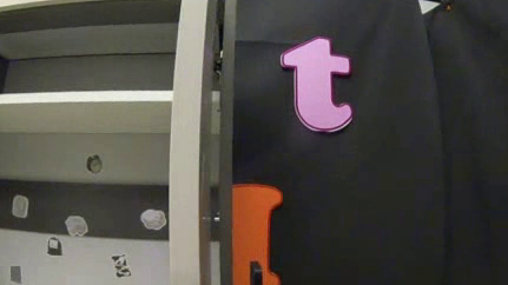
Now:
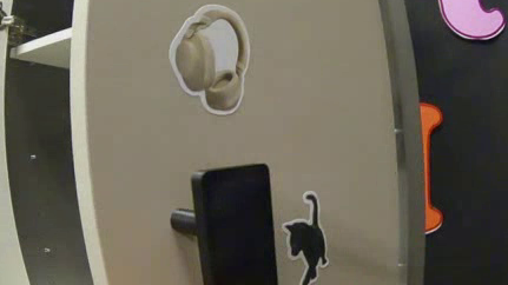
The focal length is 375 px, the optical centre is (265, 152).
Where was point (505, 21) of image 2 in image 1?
[352, 115]
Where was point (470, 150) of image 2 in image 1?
[302, 225]
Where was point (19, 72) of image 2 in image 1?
out of view
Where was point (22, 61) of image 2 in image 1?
out of view
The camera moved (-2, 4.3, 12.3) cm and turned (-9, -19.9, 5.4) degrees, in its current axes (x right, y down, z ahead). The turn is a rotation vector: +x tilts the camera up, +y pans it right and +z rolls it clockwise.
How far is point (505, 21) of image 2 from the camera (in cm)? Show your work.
Same point in image 1: (352, 115)
Lens distortion: too large to triangulate
Depth by eye ≈ 64.6 cm
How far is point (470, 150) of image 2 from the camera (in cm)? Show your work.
Same point in image 1: (302, 225)
Lens distortion: too large to triangulate
Depth by eye ≈ 66.9 cm
